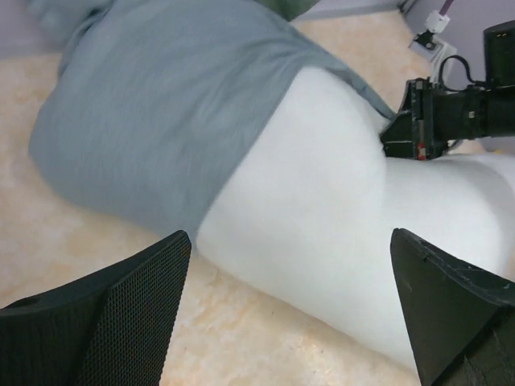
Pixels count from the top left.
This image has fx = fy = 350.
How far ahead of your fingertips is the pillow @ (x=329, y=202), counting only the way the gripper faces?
About 0.144 m
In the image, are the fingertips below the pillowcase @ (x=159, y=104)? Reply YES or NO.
YES
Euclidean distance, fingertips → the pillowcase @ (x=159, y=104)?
About 0.258 m
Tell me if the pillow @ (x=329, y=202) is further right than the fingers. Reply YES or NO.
YES
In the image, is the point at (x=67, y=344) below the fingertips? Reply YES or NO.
YES
